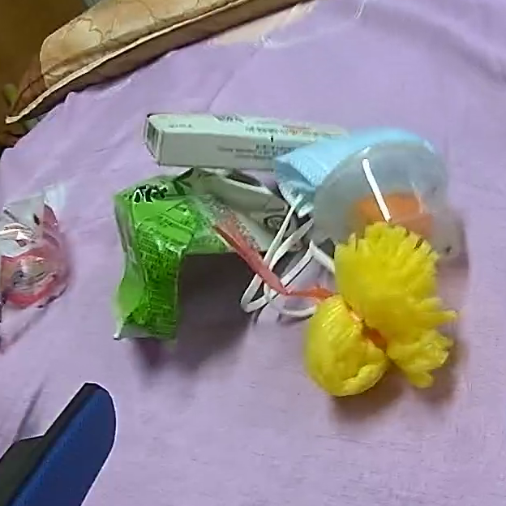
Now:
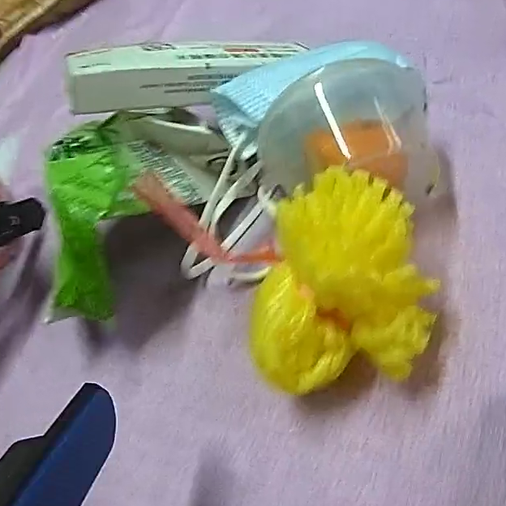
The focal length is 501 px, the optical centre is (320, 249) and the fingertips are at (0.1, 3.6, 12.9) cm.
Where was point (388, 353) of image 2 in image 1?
[415, 364]
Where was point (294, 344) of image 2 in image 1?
[343, 354]
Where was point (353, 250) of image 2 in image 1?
[395, 280]
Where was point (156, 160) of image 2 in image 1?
[222, 213]
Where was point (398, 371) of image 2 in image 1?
[422, 380]
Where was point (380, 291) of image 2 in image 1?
[413, 314]
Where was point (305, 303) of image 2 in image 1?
[353, 323]
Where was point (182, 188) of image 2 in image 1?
[245, 236]
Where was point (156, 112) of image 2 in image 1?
[223, 172]
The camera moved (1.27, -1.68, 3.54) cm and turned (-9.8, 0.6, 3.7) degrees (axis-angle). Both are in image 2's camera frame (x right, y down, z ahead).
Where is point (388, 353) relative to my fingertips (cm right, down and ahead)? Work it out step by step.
Match in image 1: (415, 364)
Lens distortion: small
With the camera's turn undone = (415, 364) rotated by (9.8, -0.6, -3.7) degrees = (412, 270)
Disparity in y = 270 − 353 = -83 px
Pixels from centre = 270 − 249 = 21 px
Depth = (focal length × move down − pixels from centre × move ahead) / disparity = (501 × (-1.68) − 21 × 3.54) / (-83) = (-841.68 − 74.34) / (-83) = -916.02 / (-83) = 11.0 cm
Right of the camera = (x − centre x) × depth / focal length = (388 − 320) × 11.0 / 501 = 1.5 cm
Down from the camera = (y − centre y) × depth / focal length = (353 − 249) × 11.0 / 501 = 2.3 cm
From the fingertips = (right, down, depth) − fingertips = (1.5, 2.3, 11.0) − (0.1, 3.6, 12.9) = (1.4, -1.3, -1.9) cm
Would closing now pinch that exact spot? maybe
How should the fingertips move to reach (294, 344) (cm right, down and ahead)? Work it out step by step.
Match in image 1: (343, 354)
Lens distortion: small
With the camera's turn undone = (343, 354) rotated by (9.8, -0.6, -3.7) degrees = (341, 265)
Disparity in y = 265 − 344 = -79 px
Pixels from centre = 265 − 249 = 16 px
Depth = (focal length × move down − pixels from centre × move ahead) / disparity = (501 × (-1.68) − 16 × 3.54) / (-79) = (-841.68 − 56.64) / (-79) = -898.32 / (-79) = 11.4 cm
Right of the camera = (x − centre x) × depth / focal length = (294 − 320) × 11.4 / 501 = -0.6 cm
Down from the camera = (y − centre y) × depth / focal length = (344 − 249) × 11.4 / 501 = 2.2 cm
From the fingertips = (right, down, depth) − fingertips = (-0.6, 2.2, 11.4) − (0.1, 3.6, 12.9) = (-0.7, -1.4, -1.5) cm
Would closing now pinch that exact spot? maybe
